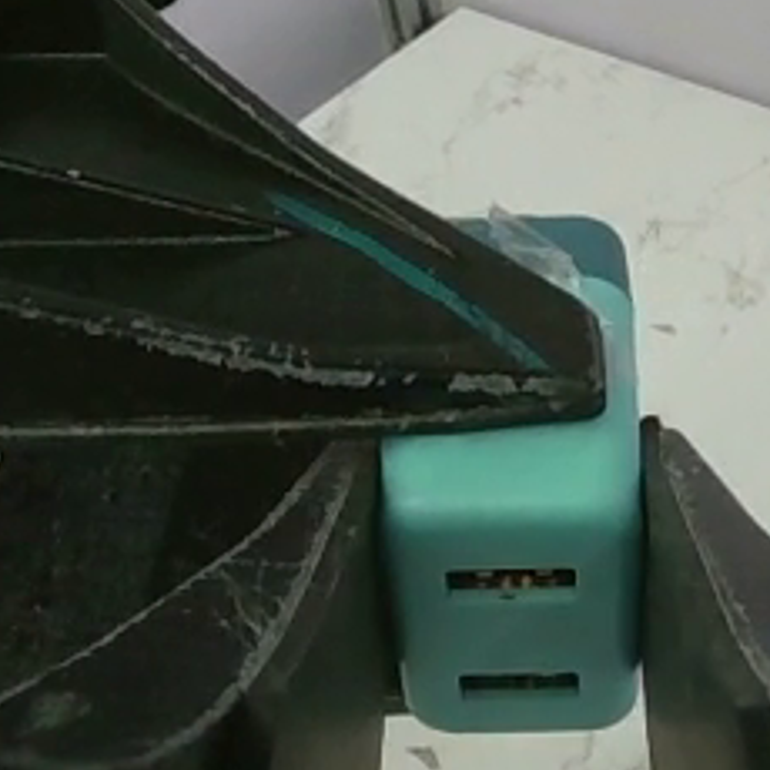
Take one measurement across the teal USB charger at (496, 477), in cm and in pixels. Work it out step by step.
Actual size ≈ 2.4 cm
Edges: (383, 477), (637, 477)
Size in pixels = 637 − 383 = 254 px
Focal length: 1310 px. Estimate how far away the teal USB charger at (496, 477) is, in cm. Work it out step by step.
Depth = focal length × actual size ÷ size in pixels = 1310 × 2.4 ÷ 254 = 12.4 cm
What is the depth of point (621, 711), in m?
0.138
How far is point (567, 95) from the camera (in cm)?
76.6
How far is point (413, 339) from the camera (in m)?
0.127
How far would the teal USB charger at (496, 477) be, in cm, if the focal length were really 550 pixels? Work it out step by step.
Depth = focal length × actual size ÷ size in pixels = 550 × 2.4 ÷ 254 = 5.2 cm
